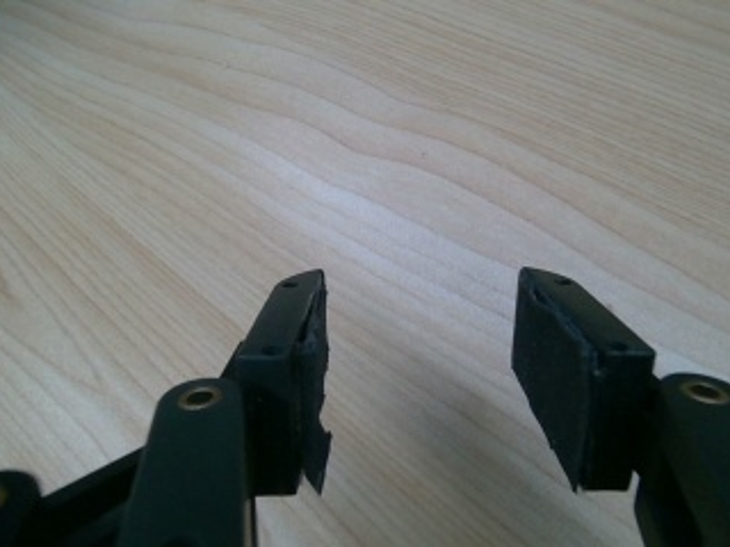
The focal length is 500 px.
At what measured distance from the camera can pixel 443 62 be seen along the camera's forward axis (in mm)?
185

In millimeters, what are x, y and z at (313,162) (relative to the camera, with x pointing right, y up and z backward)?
(-17, 38, -170)

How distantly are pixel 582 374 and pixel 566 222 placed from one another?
3.55 inches

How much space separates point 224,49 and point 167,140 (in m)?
0.05

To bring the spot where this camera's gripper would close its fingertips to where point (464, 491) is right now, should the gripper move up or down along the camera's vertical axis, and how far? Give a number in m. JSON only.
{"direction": "down", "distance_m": 0.046}

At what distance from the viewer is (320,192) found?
0.16 metres

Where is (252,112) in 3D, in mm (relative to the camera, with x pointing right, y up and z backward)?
(-41, 59, -184)

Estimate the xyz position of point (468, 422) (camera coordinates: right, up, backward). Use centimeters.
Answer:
(2.7, -3.8, -12.6)

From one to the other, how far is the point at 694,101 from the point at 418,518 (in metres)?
0.16

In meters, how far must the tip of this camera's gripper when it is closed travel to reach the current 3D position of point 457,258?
0.04

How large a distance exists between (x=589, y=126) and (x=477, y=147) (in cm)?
3.9

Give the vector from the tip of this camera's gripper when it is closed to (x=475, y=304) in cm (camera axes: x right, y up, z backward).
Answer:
(1.9, -0.2, -2.9)

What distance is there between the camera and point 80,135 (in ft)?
0.62

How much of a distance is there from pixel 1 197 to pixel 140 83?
0.216 feet

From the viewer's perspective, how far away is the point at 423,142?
0.17 m

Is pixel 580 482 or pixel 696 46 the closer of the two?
pixel 580 482

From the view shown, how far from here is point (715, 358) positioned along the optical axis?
0.13 m

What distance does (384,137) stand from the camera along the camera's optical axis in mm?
172

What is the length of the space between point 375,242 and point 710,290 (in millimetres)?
96

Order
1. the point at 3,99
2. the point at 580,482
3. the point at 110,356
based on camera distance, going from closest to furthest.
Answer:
the point at 580,482 < the point at 110,356 < the point at 3,99

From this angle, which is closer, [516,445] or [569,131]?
[516,445]

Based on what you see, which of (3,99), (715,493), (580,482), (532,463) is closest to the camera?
(715,493)

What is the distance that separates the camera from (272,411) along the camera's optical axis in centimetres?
7.1

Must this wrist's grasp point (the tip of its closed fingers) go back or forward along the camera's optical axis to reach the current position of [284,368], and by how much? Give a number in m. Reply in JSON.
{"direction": "back", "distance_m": 0.043}

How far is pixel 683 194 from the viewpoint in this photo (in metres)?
0.15

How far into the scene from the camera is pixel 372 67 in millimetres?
188

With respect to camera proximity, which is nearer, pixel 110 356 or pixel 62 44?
pixel 110 356
